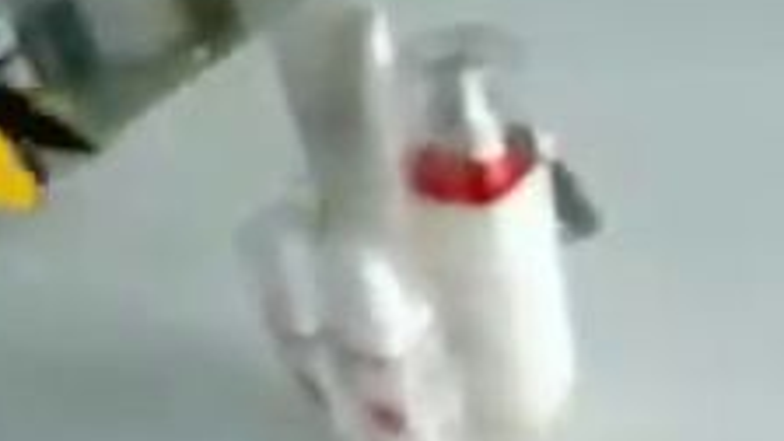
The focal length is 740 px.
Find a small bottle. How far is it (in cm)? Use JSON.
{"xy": [393, 365], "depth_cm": 24.6}
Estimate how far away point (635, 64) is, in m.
0.58
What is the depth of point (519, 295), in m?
0.26
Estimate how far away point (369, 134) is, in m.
0.26
